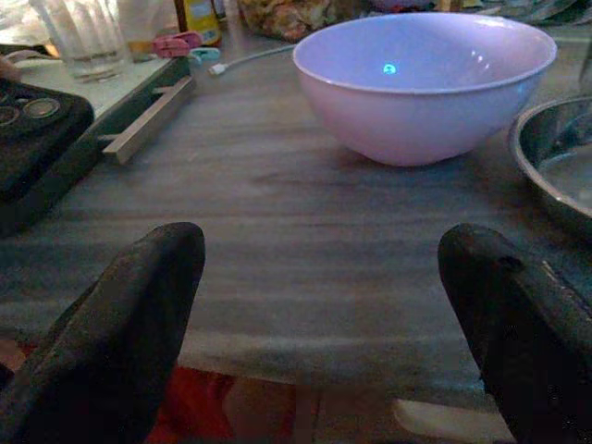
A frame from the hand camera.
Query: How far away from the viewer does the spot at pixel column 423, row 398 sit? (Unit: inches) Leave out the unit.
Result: 4.9
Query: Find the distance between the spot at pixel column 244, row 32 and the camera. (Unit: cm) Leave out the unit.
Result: 46.7
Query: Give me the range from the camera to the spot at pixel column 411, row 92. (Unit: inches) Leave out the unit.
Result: 6.1
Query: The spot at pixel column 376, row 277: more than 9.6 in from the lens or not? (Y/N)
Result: N
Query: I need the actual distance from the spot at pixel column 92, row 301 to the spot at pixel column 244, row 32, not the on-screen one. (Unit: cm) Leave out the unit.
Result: 47.8
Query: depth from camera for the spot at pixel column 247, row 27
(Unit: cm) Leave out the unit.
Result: 47.9
